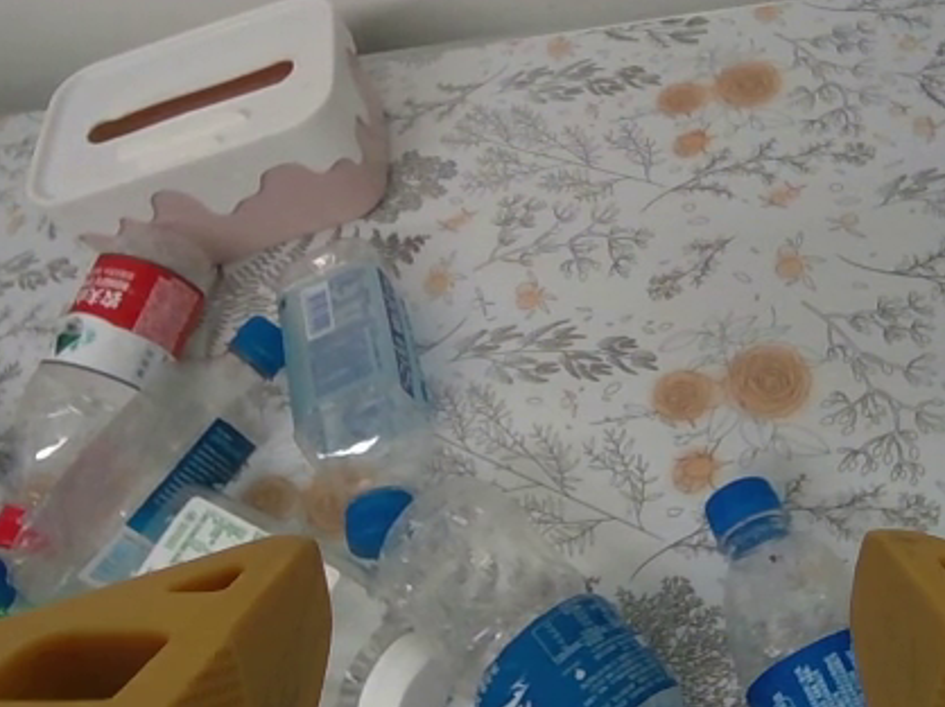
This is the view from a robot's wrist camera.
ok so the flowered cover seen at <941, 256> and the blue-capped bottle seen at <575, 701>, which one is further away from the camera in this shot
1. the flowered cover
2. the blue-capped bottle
1.
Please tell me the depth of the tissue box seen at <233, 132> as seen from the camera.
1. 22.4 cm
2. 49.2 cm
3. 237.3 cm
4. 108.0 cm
2.
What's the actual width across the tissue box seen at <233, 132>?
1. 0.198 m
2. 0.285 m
1.
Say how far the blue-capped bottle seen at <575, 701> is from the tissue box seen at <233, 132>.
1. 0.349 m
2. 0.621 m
1.
